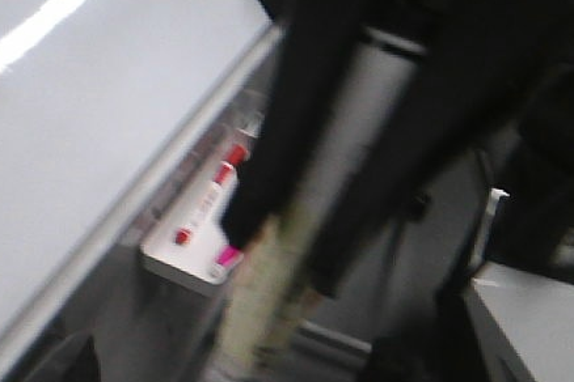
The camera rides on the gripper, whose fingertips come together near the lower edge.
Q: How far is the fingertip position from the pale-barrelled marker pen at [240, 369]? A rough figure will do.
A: Approx. 1 inch
